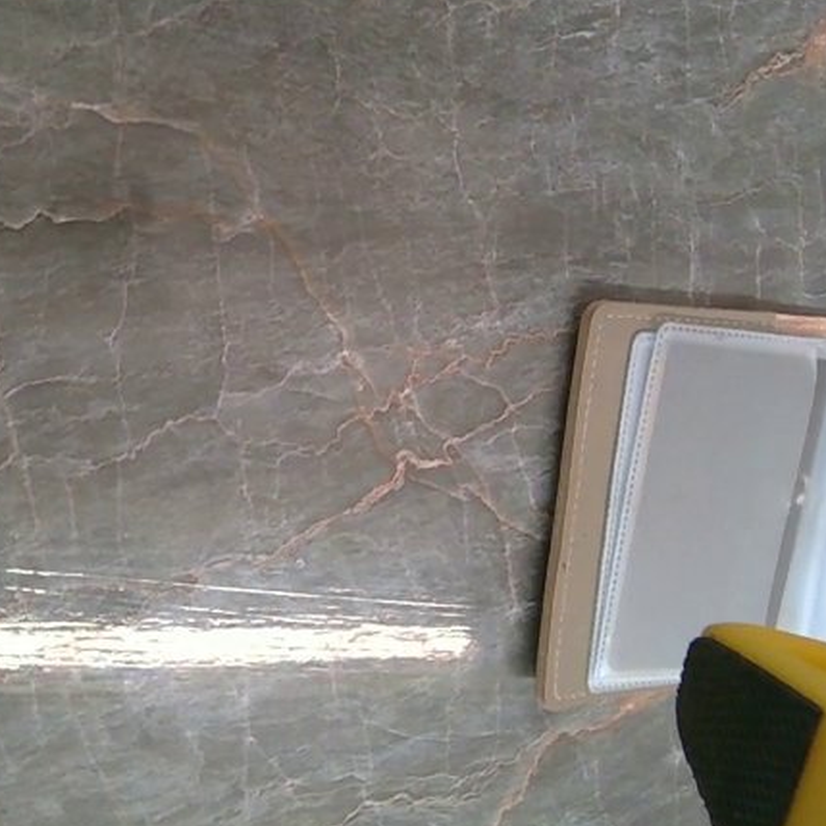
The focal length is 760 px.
Prompt: remaining fingertip advance to the card holder at 767,447? A rough figure will do.
Response: 10 cm

Prompt: am i left of the card holder at 767,447
Response: yep

